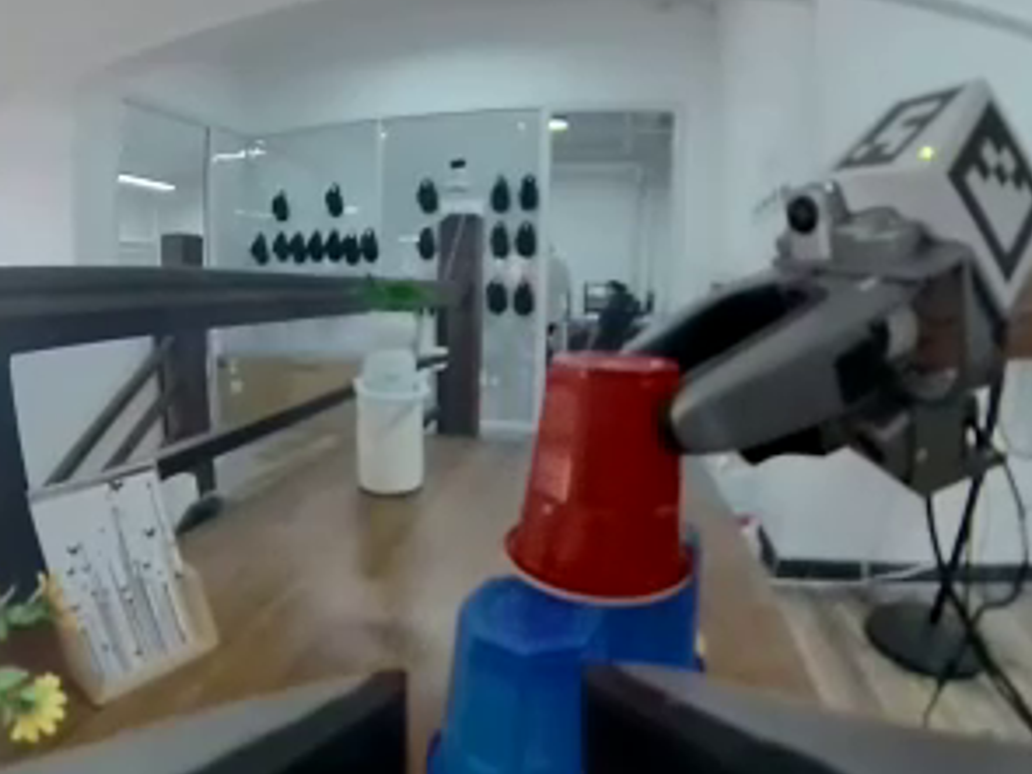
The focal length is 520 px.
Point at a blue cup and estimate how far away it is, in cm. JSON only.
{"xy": [505, 772], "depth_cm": 15.2}
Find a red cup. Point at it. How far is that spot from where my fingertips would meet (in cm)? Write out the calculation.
Where the fingertips would meet: pixel (515, 654), depth ~ 11.0 cm
Red cup: pixel (599, 534), depth ~ 16.7 cm
Ahead = object depth - fingertip depth = 16.7 - 11.0 = 5.7 cm
Right of the fingertips ~ 3.1 cm
Down from the fingertips ~ -1.4 cm
Distance = sqrt(ahead**2 + right**2 + down**2) = sqrt(5.7**2 + 3.1**2 + (-1.4)**2) = 6.6 cm
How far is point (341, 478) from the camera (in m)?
0.716
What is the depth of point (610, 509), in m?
0.166
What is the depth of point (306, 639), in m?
0.374
